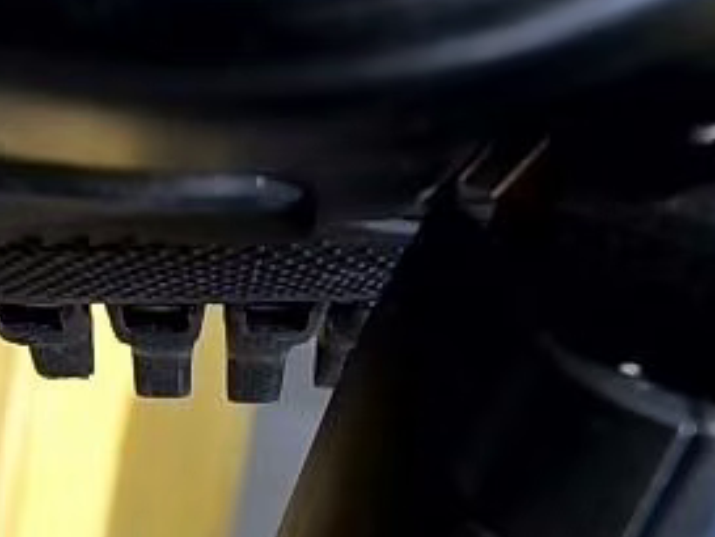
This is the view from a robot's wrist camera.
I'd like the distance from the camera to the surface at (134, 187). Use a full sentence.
The surface at (134, 187) appears at a camera distance of 6.9 cm.
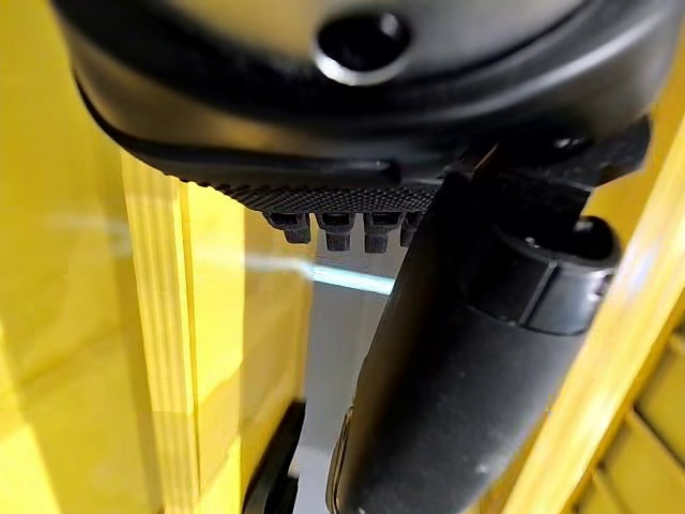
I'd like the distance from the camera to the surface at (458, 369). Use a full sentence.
The surface at (458, 369) appears at a camera distance of 7.5 cm.
